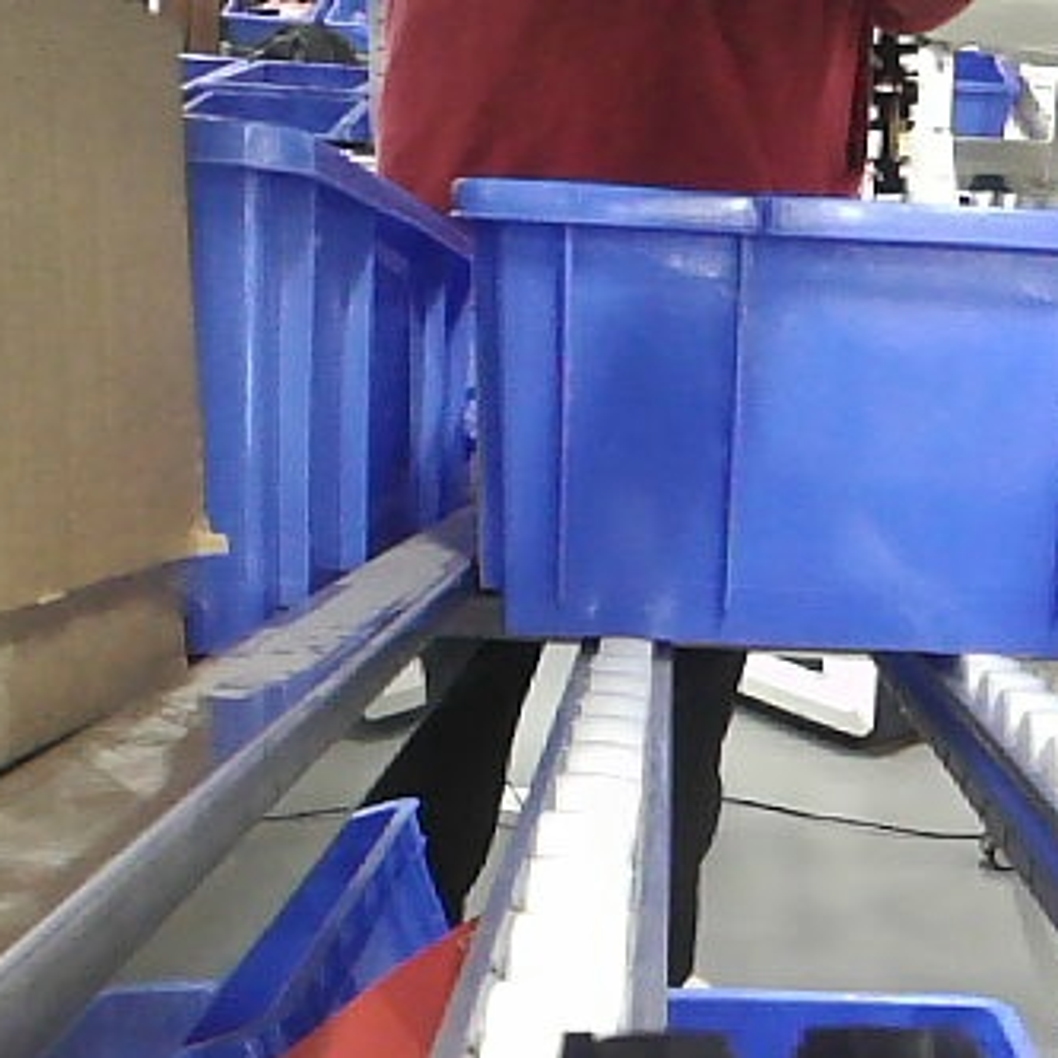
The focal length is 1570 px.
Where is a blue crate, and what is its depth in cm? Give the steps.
Location: (862, 427)
Edges: (891, 649), (917, 209)
Span in pixels = sqrt((917 - 891)^2 + (649 - 209)^2) = 441 px
True span: about 17.4 cm
Depth = focal length * true span / span in pixels = 1570 * 17.4 / 441 = 61.9 cm
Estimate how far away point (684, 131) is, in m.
1.040
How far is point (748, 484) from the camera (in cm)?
63.1
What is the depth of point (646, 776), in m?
0.463
